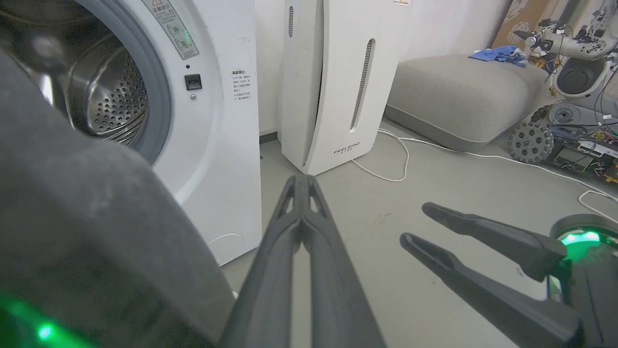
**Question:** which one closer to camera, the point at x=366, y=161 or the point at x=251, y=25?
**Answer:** The point at x=251, y=25.

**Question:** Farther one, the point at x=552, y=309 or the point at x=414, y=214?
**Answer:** The point at x=414, y=214 lies farther out.

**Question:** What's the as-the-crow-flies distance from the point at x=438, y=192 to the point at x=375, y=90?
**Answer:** Somewhere around 48.5cm.

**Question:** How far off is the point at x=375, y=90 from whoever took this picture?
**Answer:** 78.7cm, roughly.

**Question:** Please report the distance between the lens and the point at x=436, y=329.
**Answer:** Close to 53.5cm.

